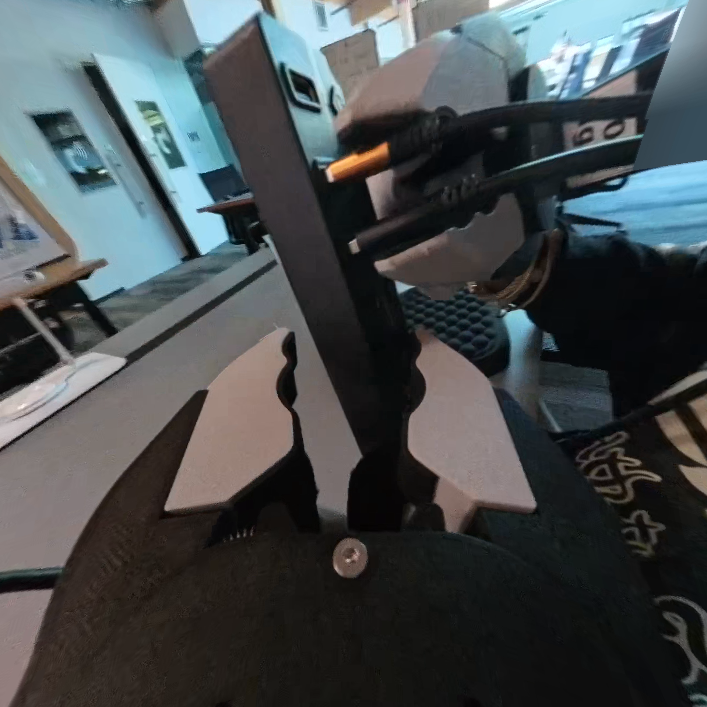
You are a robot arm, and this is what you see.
**please estimate depth for pixel <147, 21>
Use centimetres. Round it. Say it as you would aloud.**
Four hundred one centimetres

**please estimate depth for pixel <66, 113>
Use centimetres. Round it. Say it as you would aloud.**
Three hundred forty-three centimetres

**please estimate depth for pixel <213, 292>
Use centimetres. Round it. Say it as you would aloud.**
Sixty-eight centimetres

**please estimate depth for pixel <249, 166>
Use centimetres. Round it. Say it as you would aloud.**
Eight centimetres

**please estimate depth for pixel <590, 75>
Use centimetres. Round it. Say it as you would aloud.**
Two hundred sixty-eight centimetres

